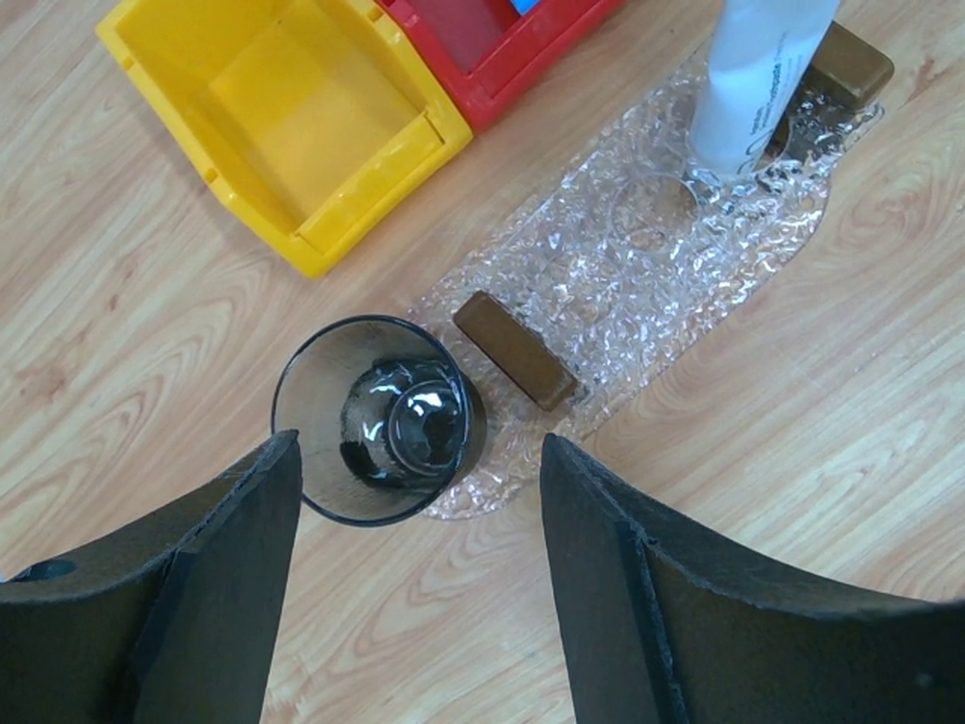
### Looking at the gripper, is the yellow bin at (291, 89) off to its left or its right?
left

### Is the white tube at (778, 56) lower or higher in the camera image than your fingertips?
higher

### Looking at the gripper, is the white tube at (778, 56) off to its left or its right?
right

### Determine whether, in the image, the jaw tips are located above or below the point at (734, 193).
below

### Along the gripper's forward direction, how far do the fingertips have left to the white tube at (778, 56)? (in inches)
approximately 5.2 in

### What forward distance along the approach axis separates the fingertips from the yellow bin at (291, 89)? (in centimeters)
approximately 31.4 cm

